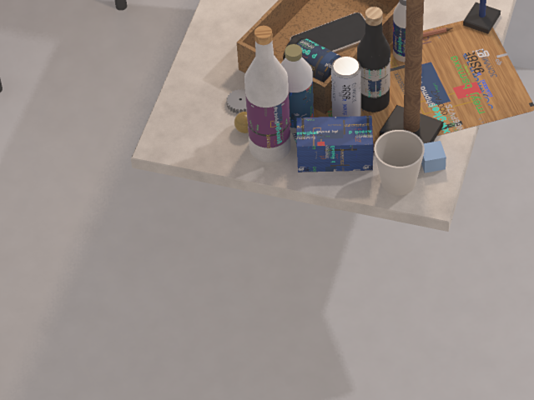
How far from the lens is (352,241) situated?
407.3 cm

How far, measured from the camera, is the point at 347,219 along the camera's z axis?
4.111m

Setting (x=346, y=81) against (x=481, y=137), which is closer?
(x=346, y=81)

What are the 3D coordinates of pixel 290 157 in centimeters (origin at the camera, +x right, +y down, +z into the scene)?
(4.3, -7.6, 343.2)

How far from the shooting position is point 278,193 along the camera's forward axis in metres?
3.403

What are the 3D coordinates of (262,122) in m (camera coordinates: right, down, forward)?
(-0.008, -0.138, 3.343)

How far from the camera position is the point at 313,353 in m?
3.895

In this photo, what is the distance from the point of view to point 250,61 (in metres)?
3.527

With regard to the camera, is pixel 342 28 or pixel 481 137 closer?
pixel 342 28

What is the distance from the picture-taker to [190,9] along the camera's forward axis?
14.864 feet

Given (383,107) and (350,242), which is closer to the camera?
(383,107)

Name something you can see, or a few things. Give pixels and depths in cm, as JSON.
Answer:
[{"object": "gear", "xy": [237, 101], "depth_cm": 350.8}, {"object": "bottle", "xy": [374, 63], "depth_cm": 338.9}]

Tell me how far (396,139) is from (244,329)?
0.751m

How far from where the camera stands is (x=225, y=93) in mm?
3537

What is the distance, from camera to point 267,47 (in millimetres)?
3229

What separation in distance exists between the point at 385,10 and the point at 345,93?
0.315 metres

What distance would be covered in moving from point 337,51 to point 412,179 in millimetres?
370

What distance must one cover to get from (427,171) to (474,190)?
0.772 metres
